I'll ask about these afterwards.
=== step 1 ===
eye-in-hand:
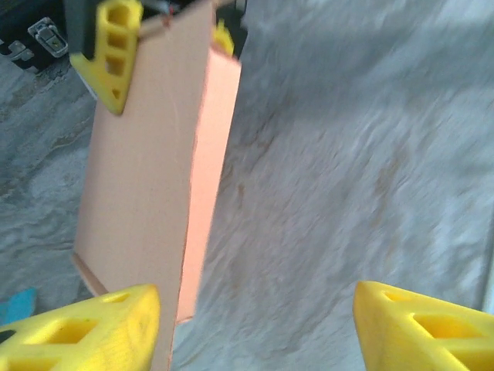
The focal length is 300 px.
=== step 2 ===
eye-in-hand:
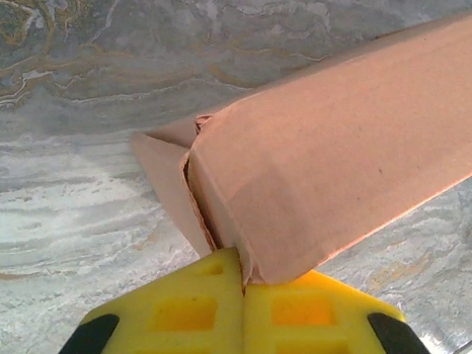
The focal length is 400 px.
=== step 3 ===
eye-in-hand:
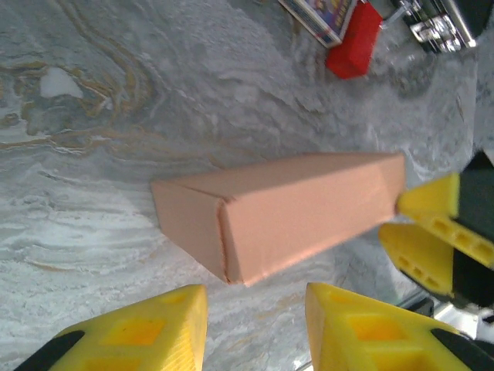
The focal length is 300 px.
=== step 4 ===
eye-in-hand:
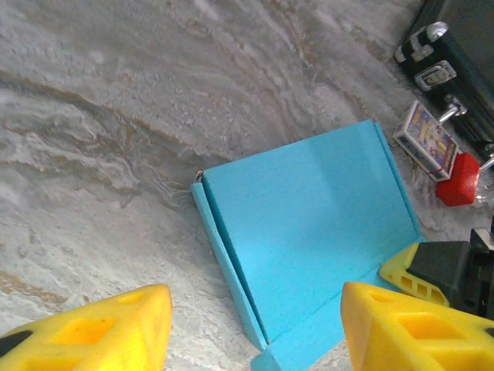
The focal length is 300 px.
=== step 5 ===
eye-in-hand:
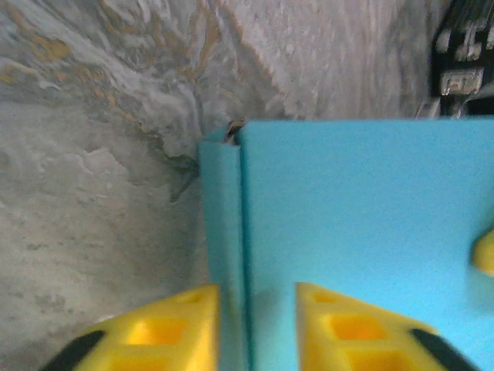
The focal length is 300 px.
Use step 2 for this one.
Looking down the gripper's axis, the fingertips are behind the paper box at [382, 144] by 1.3 centimetres.
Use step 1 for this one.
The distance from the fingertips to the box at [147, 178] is 8.9 centimetres.
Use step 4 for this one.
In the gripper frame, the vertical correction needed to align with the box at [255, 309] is 10.0 centimetres down.
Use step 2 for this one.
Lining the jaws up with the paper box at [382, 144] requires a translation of 3.3 centimetres right and 2.8 centimetres up.
